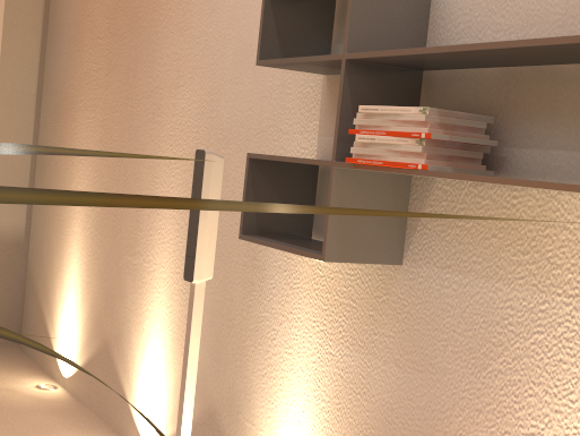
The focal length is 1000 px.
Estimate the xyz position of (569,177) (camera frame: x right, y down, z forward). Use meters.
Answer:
(0.61, -0.09, 2.28)

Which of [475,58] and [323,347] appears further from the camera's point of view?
[323,347]

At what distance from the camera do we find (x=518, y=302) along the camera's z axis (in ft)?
7.83

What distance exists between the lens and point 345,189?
2651 millimetres

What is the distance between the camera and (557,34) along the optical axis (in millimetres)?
2327

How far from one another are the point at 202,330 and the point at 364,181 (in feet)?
4.43

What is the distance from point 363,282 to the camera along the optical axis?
2923 mm

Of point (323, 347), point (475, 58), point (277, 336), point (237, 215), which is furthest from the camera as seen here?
point (237, 215)

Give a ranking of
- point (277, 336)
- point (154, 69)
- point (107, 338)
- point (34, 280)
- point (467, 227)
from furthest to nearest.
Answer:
point (34, 280), point (107, 338), point (154, 69), point (277, 336), point (467, 227)

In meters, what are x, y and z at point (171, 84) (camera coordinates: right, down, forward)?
(-0.50, -0.56, 4.20)

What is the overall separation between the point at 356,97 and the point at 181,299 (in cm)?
161

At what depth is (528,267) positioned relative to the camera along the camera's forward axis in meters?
2.37

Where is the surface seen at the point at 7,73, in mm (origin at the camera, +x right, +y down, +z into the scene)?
(-1709, -877, 5935)

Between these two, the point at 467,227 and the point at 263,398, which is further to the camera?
the point at 263,398

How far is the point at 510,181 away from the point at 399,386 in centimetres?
88

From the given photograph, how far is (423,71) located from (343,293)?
2.31 feet

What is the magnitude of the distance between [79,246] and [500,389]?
3.12 meters

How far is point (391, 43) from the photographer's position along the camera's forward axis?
2678 mm

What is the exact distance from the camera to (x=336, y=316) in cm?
303

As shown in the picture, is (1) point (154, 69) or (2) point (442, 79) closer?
(2) point (442, 79)

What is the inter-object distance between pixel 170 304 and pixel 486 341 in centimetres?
188

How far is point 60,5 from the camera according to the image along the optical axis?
222 inches

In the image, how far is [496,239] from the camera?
246 cm
